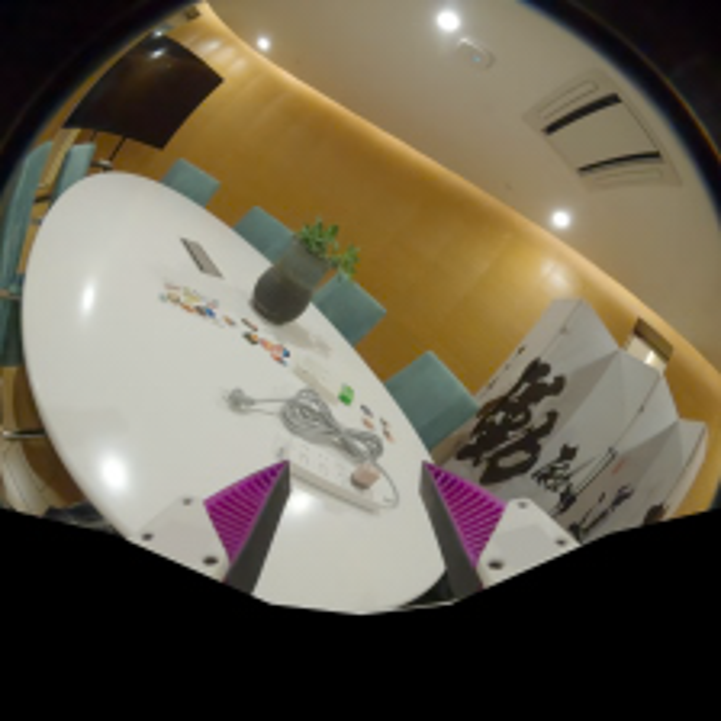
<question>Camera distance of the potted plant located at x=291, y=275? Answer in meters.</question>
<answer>The potted plant located at x=291, y=275 is at a depth of 0.863 meters.</answer>
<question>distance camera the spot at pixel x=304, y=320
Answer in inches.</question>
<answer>The range from the camera to the spot at pixel x=304, y=320 is 48.6 inches.</answer>
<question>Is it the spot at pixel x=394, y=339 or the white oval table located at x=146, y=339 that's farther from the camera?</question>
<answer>Ranking the spot at pixel x=394, y=339 and the white oval table located at x=146, y=339 by depth, the farther comes out as the spot at pixel x=394, y=339.</answer>
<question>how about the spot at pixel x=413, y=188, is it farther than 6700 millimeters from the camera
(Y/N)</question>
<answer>N.</answer>
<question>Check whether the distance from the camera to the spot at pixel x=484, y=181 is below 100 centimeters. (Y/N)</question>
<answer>N.</answer>
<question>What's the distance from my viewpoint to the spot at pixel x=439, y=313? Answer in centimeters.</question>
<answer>The spot at pixel x=439, y=313 is at a depth of 279.6 centimeters.</answer>
